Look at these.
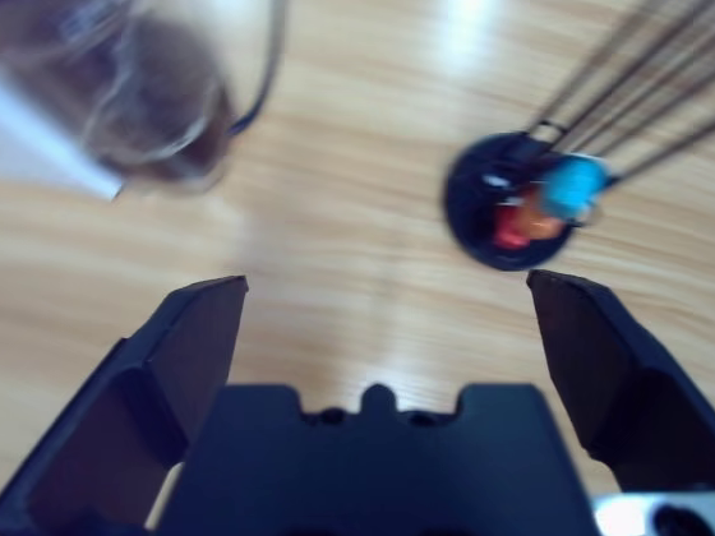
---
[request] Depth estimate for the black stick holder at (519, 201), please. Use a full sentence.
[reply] Looking through the camera, the black stick holder at (519, 201) is about 244 mm away.
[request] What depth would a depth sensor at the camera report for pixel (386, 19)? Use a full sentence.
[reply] The range from the camera to pixel (386, 19) is 319 mm.
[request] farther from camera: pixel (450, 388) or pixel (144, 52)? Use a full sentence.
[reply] In this photo, of pixel (450, 388) and pixel (144, 52), the more distant one is pixel (450, 388).
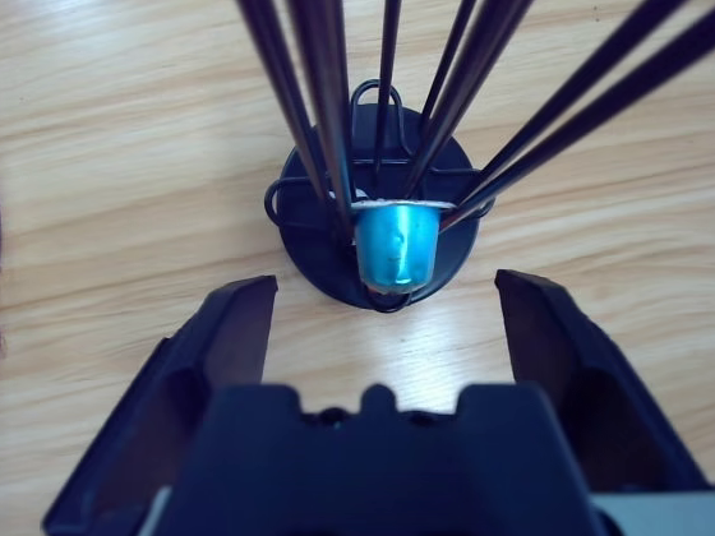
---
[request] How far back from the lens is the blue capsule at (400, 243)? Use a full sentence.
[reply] Measured from the camera, the blue capsule at (400, 243) is 108 mm away.
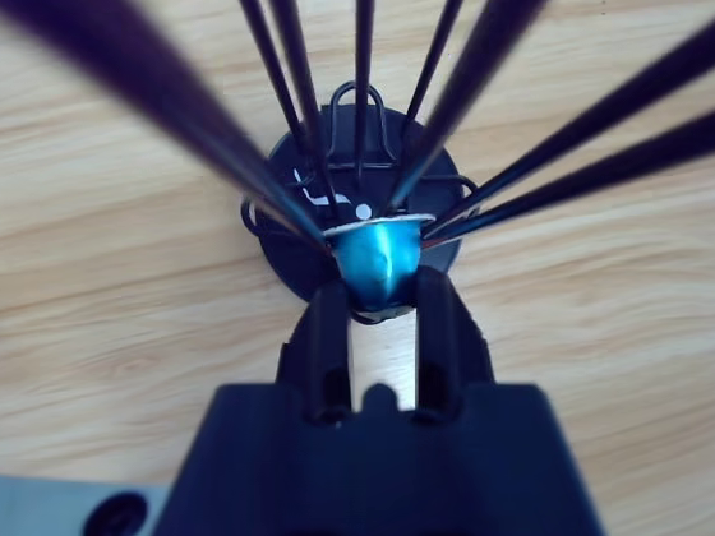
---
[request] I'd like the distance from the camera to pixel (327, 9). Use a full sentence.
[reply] Judging by eye, pixel (327, 9) is 209 mm from the camera.
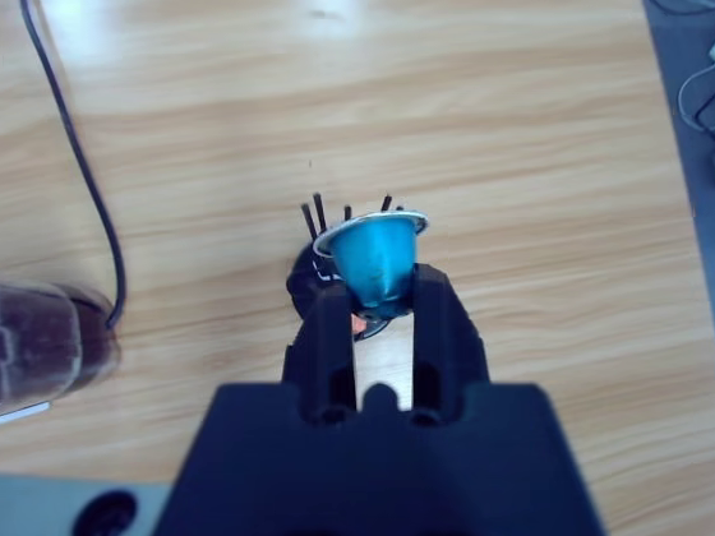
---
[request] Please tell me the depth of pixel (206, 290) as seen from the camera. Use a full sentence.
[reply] The range from the camera to pixel (206, 290) is 366 mm.
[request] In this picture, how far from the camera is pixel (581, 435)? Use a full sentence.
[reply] The depth of pixel (581, 435) is 370 mm.
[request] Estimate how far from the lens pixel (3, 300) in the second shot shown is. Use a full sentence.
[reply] The range from the camera to pixel (3, 300) in the second shot shown is 209 mm.
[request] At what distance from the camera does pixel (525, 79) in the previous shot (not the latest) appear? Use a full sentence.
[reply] The camera sees pixel (525, 79) in the previous shot (not the latest) at a depth of 212 mm.
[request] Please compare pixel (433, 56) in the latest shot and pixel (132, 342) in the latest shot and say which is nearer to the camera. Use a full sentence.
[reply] Comparing pixel (433, 56) in the latest shot with pixel (132, 342) in the latest shot, the nearer to the camera is pixel (132, 342) in the latest shot.
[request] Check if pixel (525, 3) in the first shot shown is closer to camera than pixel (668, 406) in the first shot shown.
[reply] No
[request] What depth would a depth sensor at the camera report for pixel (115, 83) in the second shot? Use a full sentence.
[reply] The picture puts pixel (115, 83) in the second shot at a depth of 216 mm.
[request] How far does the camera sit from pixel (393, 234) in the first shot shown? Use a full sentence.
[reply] From where the picture was taken, pixel (393, 234) in the first shot shown is about 287 mm away.
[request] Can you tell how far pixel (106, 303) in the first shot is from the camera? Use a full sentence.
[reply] The camera is separated from pixel (106, 303) in the first shot by 264 mm.
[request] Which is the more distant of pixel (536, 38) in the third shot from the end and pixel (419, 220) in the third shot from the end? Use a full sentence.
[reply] Between pixel (536, 38) in the third shot from the end and pixel (419, 220) in the third shot from the end, the greater distance from the camera belongs to pixel (536, 38) in the third shot from the end.
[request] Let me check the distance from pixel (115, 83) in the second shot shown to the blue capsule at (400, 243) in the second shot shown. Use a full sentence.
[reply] A straight line from pixel (115, 83) in the second shot shown to the blue capsule at (400, 243) in the second shot shown would be 201 mm long.
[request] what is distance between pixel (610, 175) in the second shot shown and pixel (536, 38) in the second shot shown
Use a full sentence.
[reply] Going straight from pixel (610, 175) in the second shot shown to pixel (536, 38) in the second shot shown covers 88 mm.
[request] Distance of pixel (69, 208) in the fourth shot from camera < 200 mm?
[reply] No
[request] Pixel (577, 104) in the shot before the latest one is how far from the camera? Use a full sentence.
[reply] Measured from the camera, pixel (577, 104) in the shot before the latest one is 212 mm away.
